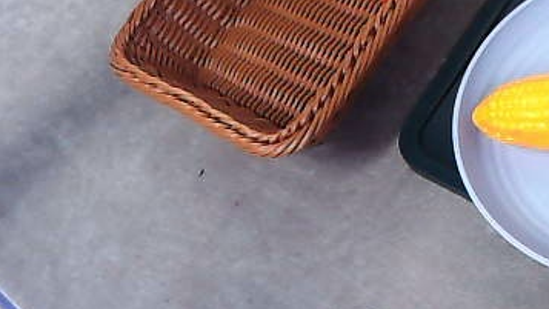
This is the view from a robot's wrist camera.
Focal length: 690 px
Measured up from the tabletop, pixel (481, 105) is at four centimetres.
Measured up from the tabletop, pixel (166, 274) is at zero centimetres.
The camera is thirty-seven centimetres above the tabletop.
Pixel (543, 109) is five centimetres above the tabletop.
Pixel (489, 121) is four centimetres above the tabletop.
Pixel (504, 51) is three centimetres above the tabletop.
